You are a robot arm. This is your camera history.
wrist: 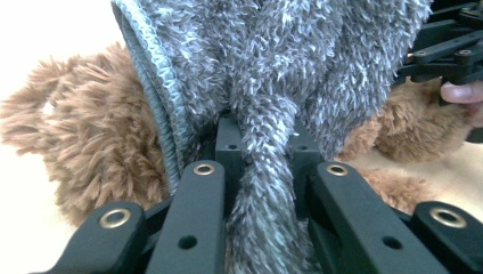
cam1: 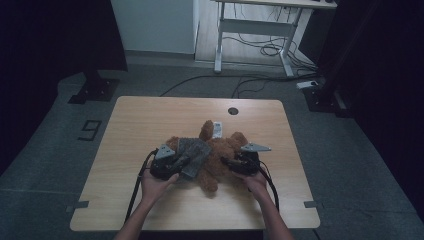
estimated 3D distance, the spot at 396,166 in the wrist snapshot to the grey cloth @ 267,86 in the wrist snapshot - 8 inches.
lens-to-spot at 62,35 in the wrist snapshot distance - 10 inches.
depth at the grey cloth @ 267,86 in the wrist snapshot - 4 inches.
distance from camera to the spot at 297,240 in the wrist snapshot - 3 inches.
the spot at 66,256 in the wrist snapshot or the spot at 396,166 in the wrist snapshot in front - The spot at 66,256 in the wrist snapshot.
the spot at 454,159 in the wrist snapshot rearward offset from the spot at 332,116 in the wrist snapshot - 6 inches.
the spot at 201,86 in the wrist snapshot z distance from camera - 4 inches.
